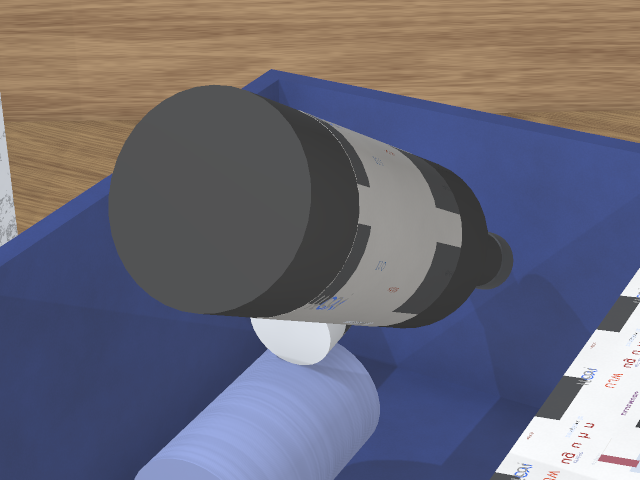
> Roughly how much farther back than the surface at x=353, y=472 is the surface at x=543, y=31, in mm? Leave out the unit.
2647
> Roughly how much farther back than the bottle at x=293, y=218 is the surface at x=499, y=342, in mm? Leave out the unit.
342
> Roughly how much farther back than the surface at x=125, y=213 is the surface at x=174, y=464, in mm? Leave out the unit.
121
> What distance is the surface at x=528, y=223 from the camera at, in mm? Leave out the unit.
762
